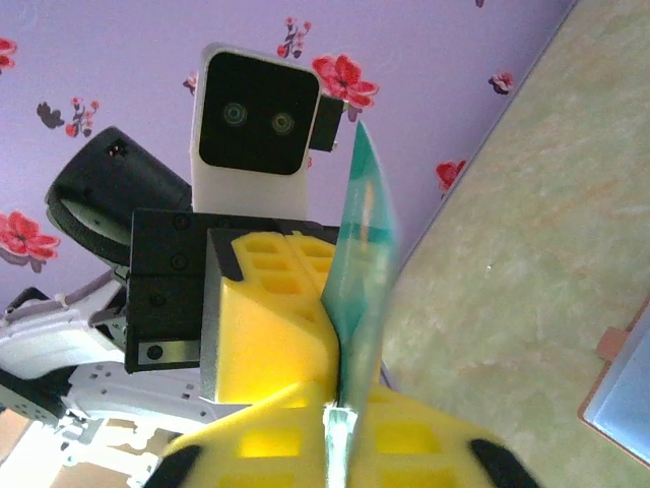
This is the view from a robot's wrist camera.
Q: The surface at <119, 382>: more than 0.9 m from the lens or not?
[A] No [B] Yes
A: A
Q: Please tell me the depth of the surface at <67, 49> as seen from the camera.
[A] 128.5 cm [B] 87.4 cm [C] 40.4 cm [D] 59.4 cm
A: D
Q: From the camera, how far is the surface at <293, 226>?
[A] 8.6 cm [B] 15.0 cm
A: B
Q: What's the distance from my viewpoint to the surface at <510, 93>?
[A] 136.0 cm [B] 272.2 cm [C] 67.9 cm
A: C
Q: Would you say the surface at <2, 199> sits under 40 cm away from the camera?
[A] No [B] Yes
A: A
